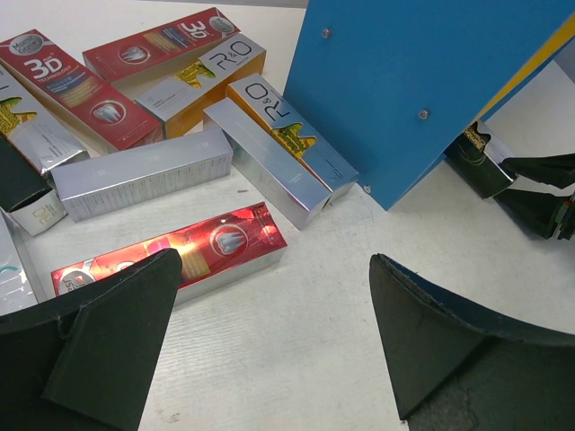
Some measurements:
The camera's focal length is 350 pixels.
Which side of the red box near (102, 116) would you tap to send it away from the middle of the picture, right or left?
[A] left
[B] right
Answer: [B]
Which side of the red box near (102, 116) would you tap to send it away from the middle of the picture, right or left?
[A] left
[B] right
Answer: [B]
